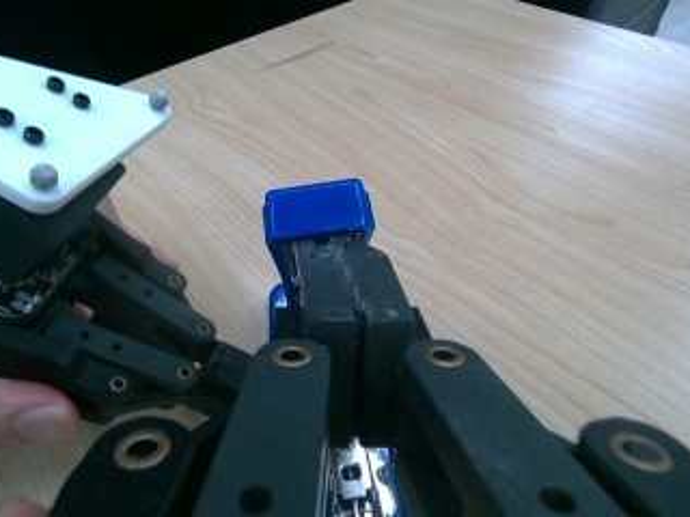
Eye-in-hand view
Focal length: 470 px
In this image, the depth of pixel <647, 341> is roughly 0.221 meters.
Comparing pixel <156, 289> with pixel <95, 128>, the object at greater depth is pixel <156, 289>.
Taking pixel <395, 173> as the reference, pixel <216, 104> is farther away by 0.070 meters.
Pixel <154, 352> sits 0.146 meters from the camera.
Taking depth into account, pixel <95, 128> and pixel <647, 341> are 0.236 meters apart.
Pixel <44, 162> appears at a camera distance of 0.089 meters.
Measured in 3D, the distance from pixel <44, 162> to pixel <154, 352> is 0.075 meters.
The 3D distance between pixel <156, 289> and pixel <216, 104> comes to 0.263 meters.
